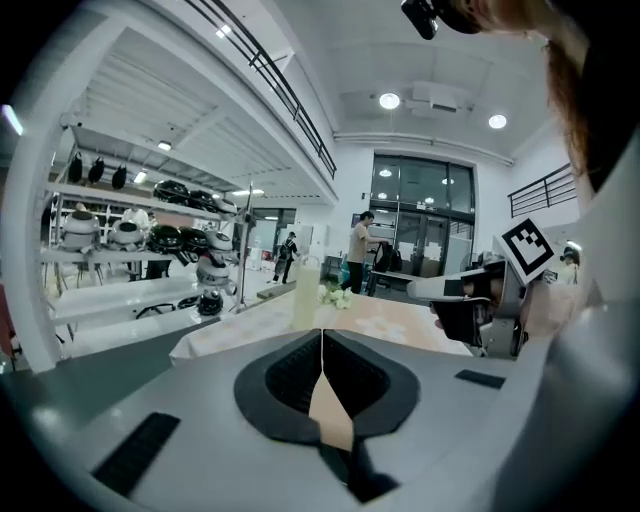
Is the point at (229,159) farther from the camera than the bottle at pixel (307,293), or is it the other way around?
the point at (229,159)
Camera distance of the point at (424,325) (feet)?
1.6 ft
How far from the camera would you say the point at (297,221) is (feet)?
17.1 ft
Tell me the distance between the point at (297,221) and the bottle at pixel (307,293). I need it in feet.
16.6 ft
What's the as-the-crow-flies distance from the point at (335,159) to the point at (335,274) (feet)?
13.1 ft
